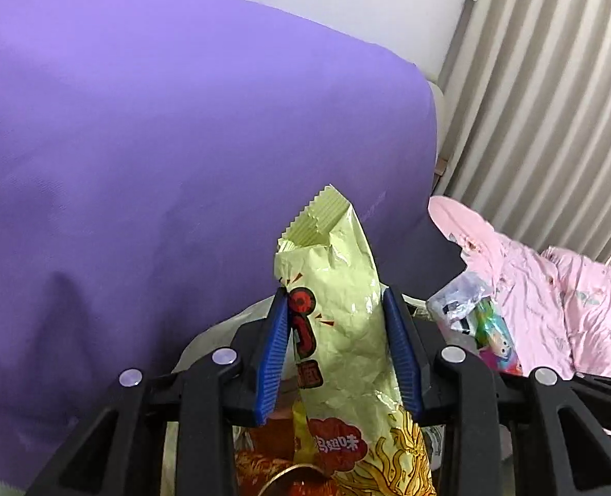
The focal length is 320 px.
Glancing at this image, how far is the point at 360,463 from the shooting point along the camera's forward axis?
3.72 inches

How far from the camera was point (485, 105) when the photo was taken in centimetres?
137.0

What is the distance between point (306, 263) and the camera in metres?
0.12

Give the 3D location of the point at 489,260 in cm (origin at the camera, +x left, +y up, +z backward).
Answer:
(-63.1, -5.4, -95.9)

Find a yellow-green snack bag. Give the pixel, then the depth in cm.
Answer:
(344,299), 11.2 cm

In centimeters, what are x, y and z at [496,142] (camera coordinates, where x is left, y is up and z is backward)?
(-104.6, 57.0, -143.7)

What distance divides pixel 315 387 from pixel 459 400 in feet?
0.19

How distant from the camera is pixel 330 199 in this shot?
5.33 inches

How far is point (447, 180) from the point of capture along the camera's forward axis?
1707 mm

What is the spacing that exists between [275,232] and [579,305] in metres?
1.27

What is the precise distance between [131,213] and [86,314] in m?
0.06

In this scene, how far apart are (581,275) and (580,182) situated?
0.63m

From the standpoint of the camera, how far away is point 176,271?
178mm

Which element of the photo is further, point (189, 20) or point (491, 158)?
point (491, 158)

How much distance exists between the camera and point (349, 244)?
0.13 metres

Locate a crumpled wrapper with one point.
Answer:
(477, 330)

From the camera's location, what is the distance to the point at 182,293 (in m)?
0.18

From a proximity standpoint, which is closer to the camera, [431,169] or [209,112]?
[209,112]

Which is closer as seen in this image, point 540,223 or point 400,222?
point 400,222
